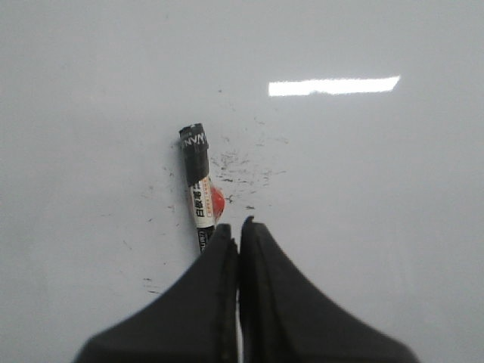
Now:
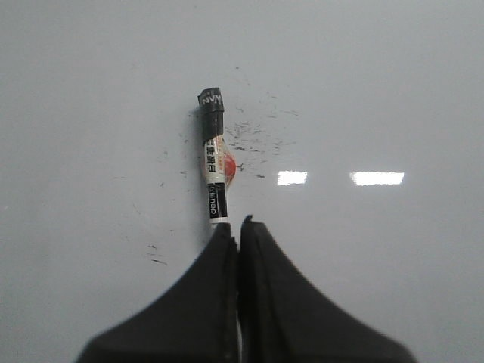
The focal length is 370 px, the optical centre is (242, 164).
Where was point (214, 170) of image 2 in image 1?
[202, 215]
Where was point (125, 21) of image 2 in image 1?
[88, 40]
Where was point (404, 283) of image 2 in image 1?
[389, 301]
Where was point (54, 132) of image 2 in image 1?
[30, 171]
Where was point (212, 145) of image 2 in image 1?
[198, 189]
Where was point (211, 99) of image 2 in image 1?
[193, 140]
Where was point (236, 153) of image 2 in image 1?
[224, 185]
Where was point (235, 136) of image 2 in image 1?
[222, 167]
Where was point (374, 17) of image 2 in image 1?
[372, 26]
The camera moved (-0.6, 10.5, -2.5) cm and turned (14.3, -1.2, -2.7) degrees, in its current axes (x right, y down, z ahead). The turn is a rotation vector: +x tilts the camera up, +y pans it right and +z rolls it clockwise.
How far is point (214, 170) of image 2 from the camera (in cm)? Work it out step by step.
Same point in image 1: (202, 215)
Lens distortion: small
Without the rotation = (202, 215) rotated by (-14.3, 1.2, 2.7) degrees = (203, 312)
Parallax in y = 312 - 170 = 142 px
Pixels from centre = 312 - 164 = 148 px
Depth = (focal length × move down - pixels from centre × move ahead) / parallax = (370 × 10.5 - 148 × (-2.5)) / 142 = (3885 - (-370)) / 142 = 4255 / 142 = 30.0 cm
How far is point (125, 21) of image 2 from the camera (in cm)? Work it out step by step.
Same point in image 1: (88, 40)
Lens distortion: small
Without the rotation = (88, 40) rotated by (-14.3, 1.2, 2.7) degrees = (108, 131)
Parallax in y = 131 - 21 = 110 px
Pixels from centre = 131 - 164 = -33 px
Depth = (focal length × move down - pixels from centre × move ahead) / parallax = (370 × 10.5 - (-33) × (-2.5)) / 110 = (3885 - 82.5) / 110 = 3802.5 / 110 = 34.6 cm
